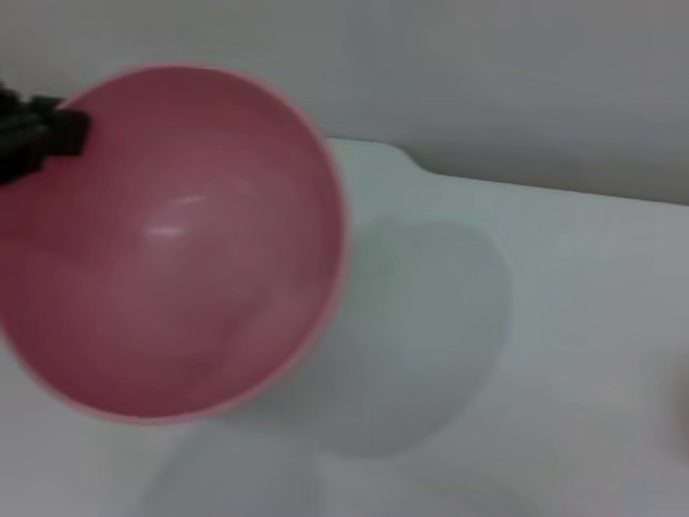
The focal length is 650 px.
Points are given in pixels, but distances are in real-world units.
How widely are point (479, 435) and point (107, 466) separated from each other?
227mm

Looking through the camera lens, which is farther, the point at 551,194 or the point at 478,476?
the point at 551,194

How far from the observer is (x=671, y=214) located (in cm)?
36.9

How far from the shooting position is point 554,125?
40.2 cm

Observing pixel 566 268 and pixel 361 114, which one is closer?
pixel 566 268

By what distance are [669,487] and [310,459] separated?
173 millimetres

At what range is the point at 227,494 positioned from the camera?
1.168 feet

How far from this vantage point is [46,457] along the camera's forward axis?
1.386 ft

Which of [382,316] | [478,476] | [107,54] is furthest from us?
[107,54]

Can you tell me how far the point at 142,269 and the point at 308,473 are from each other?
0.14 m

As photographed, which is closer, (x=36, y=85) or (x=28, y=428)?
(x=28, y=428)

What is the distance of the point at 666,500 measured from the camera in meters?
0.28

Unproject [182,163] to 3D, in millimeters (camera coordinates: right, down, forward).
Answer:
(-83, -48, 321)

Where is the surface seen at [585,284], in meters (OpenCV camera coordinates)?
(0.128, 0.014, 0.360)

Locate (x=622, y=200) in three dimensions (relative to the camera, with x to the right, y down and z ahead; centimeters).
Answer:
(16.0, -3.5, 38.8)

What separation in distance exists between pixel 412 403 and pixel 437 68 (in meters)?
0.21

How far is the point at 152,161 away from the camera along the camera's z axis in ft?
1.04

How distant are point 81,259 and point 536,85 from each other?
268mm

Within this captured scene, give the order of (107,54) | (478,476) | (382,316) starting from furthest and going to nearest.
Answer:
1. (107,54)
2. (382,316)
3. (478,476)

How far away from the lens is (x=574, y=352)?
1.101 feet

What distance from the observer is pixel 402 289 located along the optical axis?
405 millimetres

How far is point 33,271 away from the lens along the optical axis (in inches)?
11.71

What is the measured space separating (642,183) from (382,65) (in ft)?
0.59
